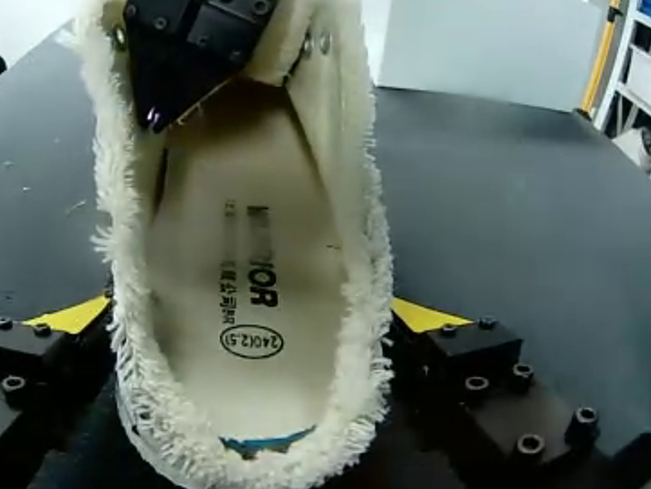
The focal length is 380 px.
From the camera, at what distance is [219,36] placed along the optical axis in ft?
0.32

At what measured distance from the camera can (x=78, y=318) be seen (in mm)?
83

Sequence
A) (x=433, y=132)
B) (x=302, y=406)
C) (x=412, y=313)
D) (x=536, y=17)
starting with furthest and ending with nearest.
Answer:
(x=536, y=17) > (x=433, y=132) > (x=412, y=313) > (x=302, y=406)

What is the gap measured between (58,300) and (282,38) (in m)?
0.13

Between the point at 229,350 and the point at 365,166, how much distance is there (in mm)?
60

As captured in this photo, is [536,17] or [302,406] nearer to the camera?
[302,406]

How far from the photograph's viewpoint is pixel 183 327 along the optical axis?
98mm

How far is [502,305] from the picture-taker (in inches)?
6.28

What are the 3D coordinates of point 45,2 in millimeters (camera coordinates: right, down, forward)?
(-1088, -929, 973)

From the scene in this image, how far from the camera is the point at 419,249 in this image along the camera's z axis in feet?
0.58

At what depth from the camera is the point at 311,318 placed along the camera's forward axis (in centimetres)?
10.8

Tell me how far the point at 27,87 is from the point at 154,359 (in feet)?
1.01

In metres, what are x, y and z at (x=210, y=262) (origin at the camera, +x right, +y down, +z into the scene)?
(-0.036, 0.006, 0.116)

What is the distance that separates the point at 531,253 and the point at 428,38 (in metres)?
0.22

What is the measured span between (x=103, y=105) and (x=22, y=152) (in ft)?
0.50

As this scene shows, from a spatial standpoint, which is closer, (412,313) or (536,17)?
(412,313)

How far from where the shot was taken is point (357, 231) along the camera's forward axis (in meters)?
0.10

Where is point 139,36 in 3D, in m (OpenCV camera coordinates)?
(-0.057, -0.064, 0.095)

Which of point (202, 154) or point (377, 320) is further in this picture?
point (202, 154)

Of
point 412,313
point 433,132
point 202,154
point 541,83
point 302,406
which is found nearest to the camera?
point 302,406

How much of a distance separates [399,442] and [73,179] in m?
0.19

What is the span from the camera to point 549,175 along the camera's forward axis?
0.26 meters

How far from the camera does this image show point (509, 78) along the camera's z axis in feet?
1.14
